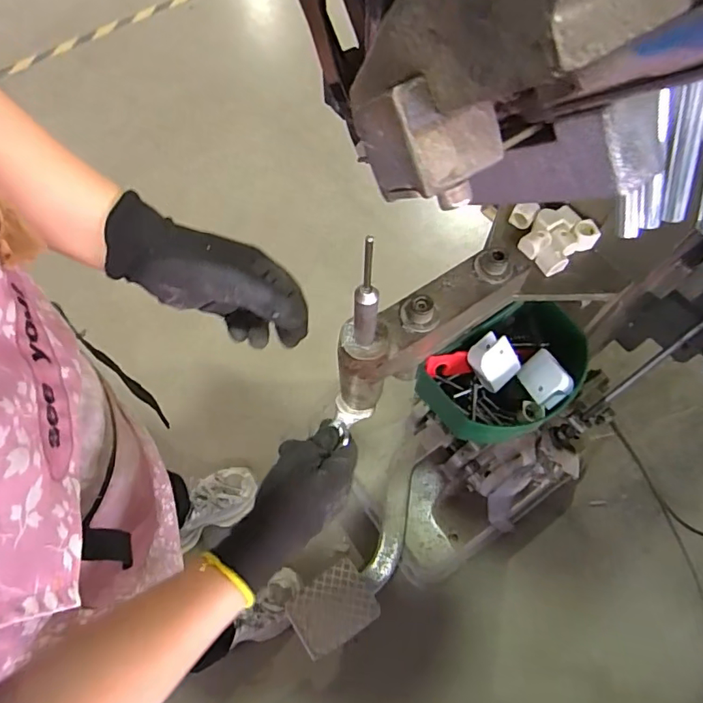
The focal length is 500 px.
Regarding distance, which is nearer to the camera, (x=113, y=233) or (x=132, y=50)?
(x=113, y=233)

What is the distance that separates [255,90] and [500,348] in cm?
195.8

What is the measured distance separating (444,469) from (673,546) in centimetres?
57.4

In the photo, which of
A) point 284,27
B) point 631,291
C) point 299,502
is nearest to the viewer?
point 299,502

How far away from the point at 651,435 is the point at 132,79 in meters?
2.423

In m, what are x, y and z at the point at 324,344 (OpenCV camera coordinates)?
(-0.077, -0.019, 1.412)

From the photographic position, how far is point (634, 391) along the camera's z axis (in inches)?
55.20

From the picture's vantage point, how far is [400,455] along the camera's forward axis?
3.595 ft

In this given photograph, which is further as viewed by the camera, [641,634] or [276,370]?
[276,370]

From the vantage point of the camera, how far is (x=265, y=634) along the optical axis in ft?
3.505

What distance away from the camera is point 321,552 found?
117.6cm

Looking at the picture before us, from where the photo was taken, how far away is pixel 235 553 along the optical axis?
35.0 centimetres

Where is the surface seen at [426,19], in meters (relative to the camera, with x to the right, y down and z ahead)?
(0.012, -0.055, 0.082)

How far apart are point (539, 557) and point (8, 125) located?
1.321 metres

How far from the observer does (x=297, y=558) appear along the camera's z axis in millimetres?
1165

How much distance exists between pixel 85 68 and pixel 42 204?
8.068 ft

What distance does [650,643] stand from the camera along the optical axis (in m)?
1.075

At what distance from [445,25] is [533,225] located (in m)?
0.424

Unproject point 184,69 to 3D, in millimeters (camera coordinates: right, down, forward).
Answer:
(-715, -1205, 2132)

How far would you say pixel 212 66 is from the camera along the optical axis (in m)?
2.117

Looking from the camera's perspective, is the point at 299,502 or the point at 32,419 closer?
the point at 32,419

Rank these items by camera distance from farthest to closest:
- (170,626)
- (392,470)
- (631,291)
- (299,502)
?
1. (392,470)
2. (631,291)
3. (299,502)
4. (170,626)

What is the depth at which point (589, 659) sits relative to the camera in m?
1.099
